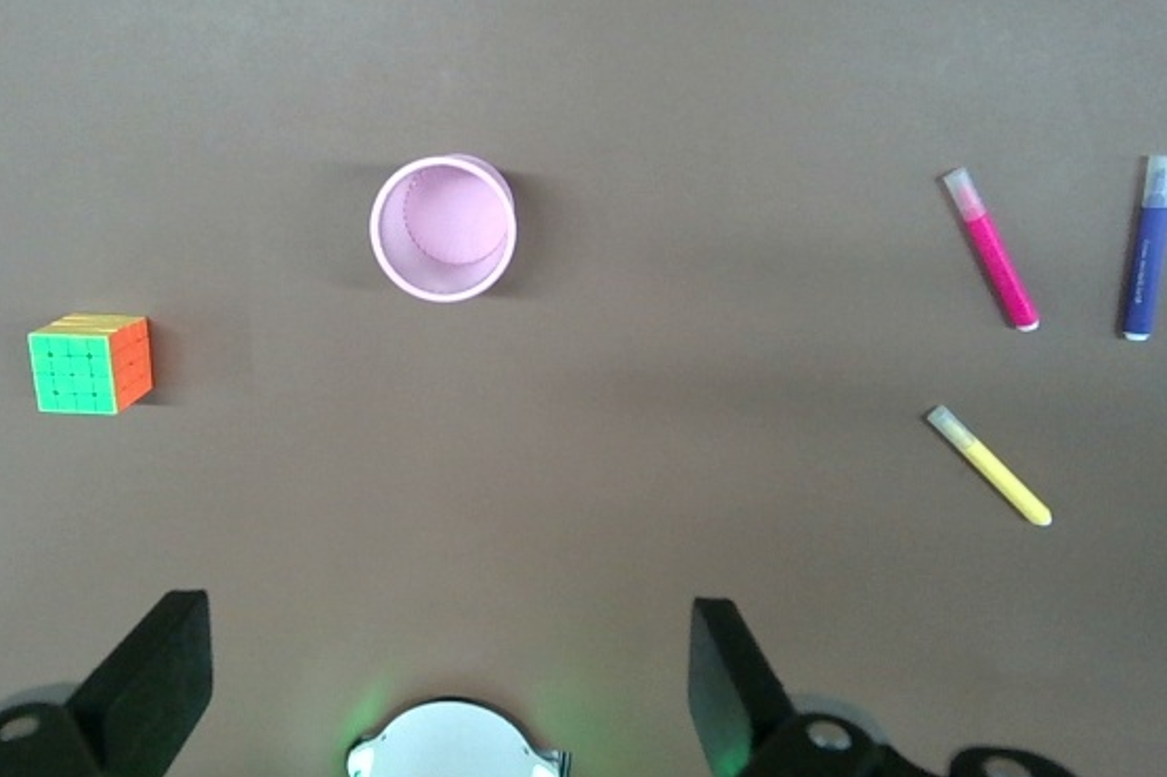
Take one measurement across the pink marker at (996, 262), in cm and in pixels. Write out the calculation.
Real span ~ 13.1 cm
Opposite edges: (952, 171), (1030, 330)
Span in the image = sqrt((1030 - 952)**2 + (330 - 171)**2) = 177 px
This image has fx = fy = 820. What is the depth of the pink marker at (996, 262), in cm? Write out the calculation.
Depth = focal length * real span / span in the image = 820 * 13.1 / 177 = 60.7 cm
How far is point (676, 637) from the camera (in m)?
0.676
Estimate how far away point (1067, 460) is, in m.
0.619
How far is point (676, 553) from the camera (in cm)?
65.6
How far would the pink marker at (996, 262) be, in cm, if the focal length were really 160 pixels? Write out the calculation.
Depth = focal length * real span / span in the image = 160 * 13.1 / 177 = 11.8 cm
